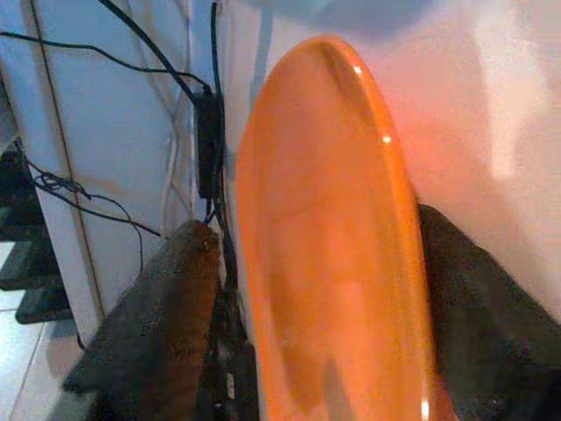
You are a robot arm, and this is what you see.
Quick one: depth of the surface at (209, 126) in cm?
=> I'd estimate 44.2 cm.
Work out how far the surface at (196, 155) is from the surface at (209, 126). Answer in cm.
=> Around 5.5 cm, point to point.
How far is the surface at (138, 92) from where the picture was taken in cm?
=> It's 44.5 cm away.
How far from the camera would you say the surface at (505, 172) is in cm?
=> Close to 8.1 cm.
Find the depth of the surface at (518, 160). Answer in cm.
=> Depth: 7.9 cm.
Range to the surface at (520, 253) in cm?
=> It's about 7.9 cm away.
